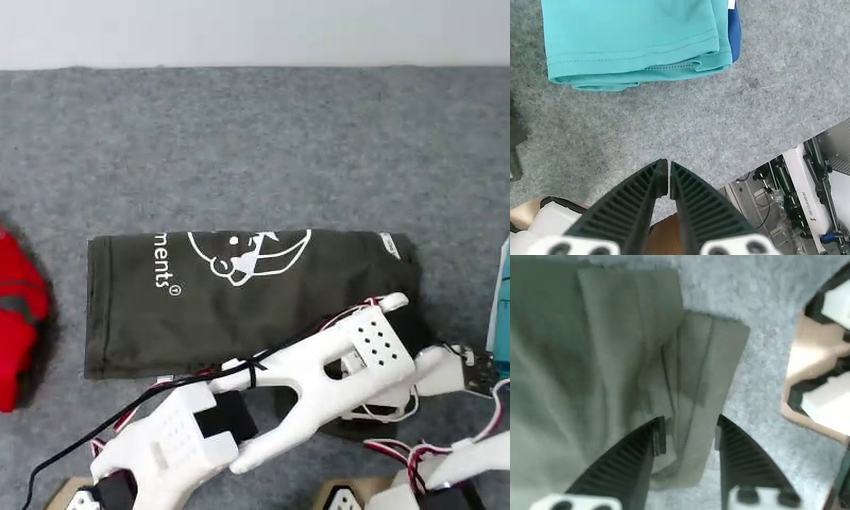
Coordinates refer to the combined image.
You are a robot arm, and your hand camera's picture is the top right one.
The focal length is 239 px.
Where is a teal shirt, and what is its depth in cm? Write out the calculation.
Pixel: (632, 38)
Edges: (544, 45), (741, 45)
Size in pixels = 741 - 544 = 197 px
Real size ~ 16.5 cm
Distance = focal length * real size / size in pixels = 239 * 16.5 / 197 = 20.0 cm
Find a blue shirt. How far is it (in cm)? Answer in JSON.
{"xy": [734, 32], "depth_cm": 21.7}
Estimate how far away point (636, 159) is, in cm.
27.1
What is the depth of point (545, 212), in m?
0.246
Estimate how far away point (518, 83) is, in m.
0.230
